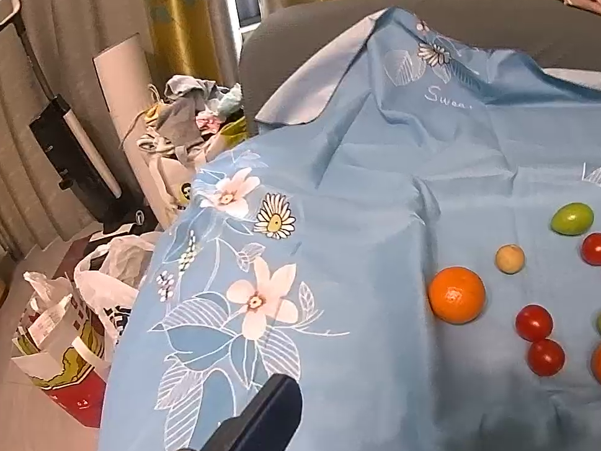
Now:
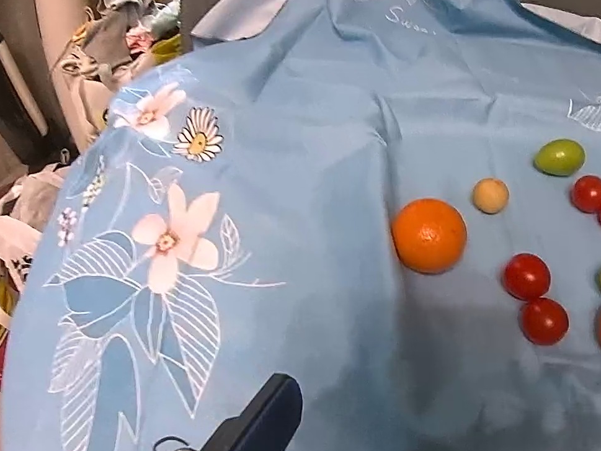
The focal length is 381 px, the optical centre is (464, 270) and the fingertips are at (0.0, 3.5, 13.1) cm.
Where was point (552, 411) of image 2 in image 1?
[542, 424]
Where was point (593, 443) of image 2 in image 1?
[576, 450]
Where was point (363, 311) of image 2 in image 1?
[404, 351]
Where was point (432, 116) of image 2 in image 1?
[464, 193]
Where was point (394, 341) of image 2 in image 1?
[426, 373]
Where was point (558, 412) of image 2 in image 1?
[544, 425]
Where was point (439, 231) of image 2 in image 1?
[461, 292]
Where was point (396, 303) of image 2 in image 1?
[429, 346]
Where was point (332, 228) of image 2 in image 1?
[382, 291]
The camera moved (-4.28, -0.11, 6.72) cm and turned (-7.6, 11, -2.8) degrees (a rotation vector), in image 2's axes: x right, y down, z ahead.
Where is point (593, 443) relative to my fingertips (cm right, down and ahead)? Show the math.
Same point in image 1: (576, 450)
Lens distortion: large, but it mostly cancels out here
With the camera's turn undone = (576, 450) rotated by (7.6, -11, 2.8) degrees = (489, 390)
Shift in x = 489 - 593 = -104 px
Pixels from centre = 489 - 464 = 25 px
Depth = (focal length × move right - pixels from centre × move ahead) / shift = (381 × (-4.28) - 25 × 6.72) / (-104) = (-1630.68 - 168) / (-104) = -1798.68 / (-104) = 17.3 cm
Right of the camera ≈ 6.6 cm
Down from the camera ≈ 8.9 cm
From the fingertips = (right, down, depth) - fingertips = (6.6, 8.9, 17.3) - (0.0, 3.5, 13.1) = (6.6, 5.4, 4.2) cm
If I closed now, would that point be between the fingertips? no
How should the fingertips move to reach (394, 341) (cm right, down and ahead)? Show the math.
Same point in image 1: (426, 373)
Lens distortion: small
With the camera's turn undone = (426, 373) rotated by (7.6, -11, 2.8) degrees = (348, 319)
Shift in x = 348 - 394 = -46 px
Pixels from centre = 348 - 464 = -116 px
Depth = (focal length × move right - pixels from centre × move ahead) / shift = (381 × (-4.28) - (-116) × 6.72) / (-46) = (-1630.68 - (-779.52)) / (-46) = -851.16 / (-46) = 18.5 cm
Right of the camera ≈ -3.5 cm
Down from the camera ≈ 3.6 cm
From the fingertips = (right, down, depth) - fingertips = (-3.5, 3.6, 18.5) - (0.0, 3.5, 13.1) = (-3.5, 0.1, 5.4) cm
If I closed now, would that point be between the fingertips? no
